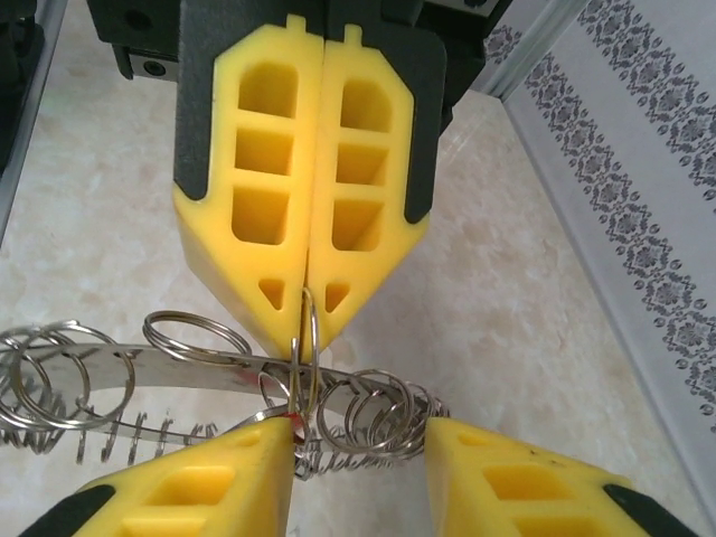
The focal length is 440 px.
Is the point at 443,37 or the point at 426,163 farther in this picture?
the point at 443,37

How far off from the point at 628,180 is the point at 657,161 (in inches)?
1.79

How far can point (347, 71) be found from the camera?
86 mm

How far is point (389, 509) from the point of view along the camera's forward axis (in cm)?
36.2

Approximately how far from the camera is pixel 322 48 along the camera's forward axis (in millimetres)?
85

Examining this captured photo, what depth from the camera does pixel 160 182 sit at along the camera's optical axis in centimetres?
43.2

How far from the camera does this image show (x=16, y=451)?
28.1 centimetres

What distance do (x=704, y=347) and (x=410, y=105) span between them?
64.6cm

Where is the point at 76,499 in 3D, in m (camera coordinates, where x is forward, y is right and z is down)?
(0.061, -0.040, 0.032)

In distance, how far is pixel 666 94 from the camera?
620mm

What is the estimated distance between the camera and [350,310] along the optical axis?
0.296 feet

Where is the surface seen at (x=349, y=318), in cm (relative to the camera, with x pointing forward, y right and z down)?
(9.1, -0.2, 0.9)

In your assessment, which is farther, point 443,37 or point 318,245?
point 443,37

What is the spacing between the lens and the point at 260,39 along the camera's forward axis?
0.081 meters

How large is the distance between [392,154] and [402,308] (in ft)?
1.302

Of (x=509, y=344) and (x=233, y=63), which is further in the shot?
(x=509, y=344)

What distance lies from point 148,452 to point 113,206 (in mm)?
220
